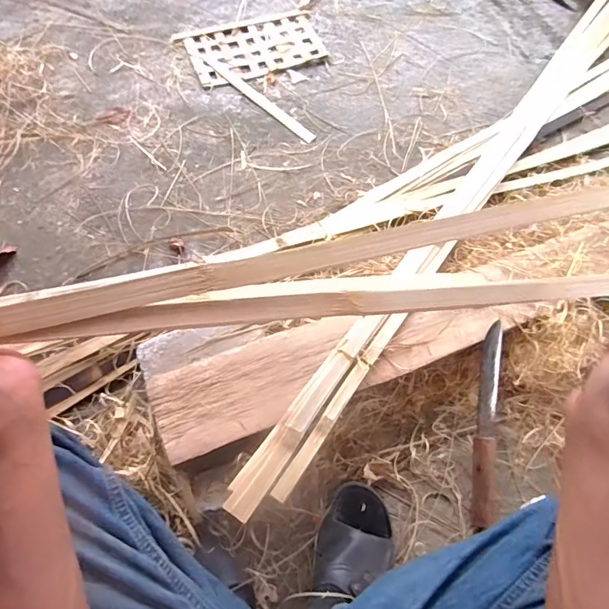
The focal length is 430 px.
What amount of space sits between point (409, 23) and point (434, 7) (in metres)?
0.115

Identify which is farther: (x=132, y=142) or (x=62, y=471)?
(x=132, y=142)

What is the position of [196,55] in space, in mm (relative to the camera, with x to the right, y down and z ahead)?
(-285, -654, 1119)

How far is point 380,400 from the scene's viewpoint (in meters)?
0.718

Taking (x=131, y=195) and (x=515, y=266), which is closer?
(x=515, y=266)

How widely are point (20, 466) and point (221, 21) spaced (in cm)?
126.8

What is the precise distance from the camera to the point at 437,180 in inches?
36.24

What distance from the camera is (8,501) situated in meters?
0.295

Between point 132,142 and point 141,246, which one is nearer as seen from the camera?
point 141,246

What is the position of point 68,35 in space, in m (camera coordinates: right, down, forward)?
(-0.637, -0.726, 1.149)

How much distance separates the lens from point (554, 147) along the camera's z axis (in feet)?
3.283

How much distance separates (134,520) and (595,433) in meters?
0.408

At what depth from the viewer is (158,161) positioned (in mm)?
970

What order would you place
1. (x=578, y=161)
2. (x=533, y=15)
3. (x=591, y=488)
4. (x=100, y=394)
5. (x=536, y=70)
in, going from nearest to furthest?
(x=591, y=488)
(x=100, y=394)
(x=578, y=161)
(x=536, y=70)
(x=533, y=15)

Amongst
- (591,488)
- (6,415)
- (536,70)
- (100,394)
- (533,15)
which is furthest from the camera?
(533,15)

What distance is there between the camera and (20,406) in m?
0.318

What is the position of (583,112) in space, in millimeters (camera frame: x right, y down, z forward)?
(680, -468, 1039)

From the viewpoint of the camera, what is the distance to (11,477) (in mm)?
300

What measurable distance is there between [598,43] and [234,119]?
1.040 meters

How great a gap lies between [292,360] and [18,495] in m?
0.382

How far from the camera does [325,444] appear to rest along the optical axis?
68.9 centimetres

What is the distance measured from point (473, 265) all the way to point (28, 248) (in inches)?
34.43

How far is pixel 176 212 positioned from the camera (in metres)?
0.904
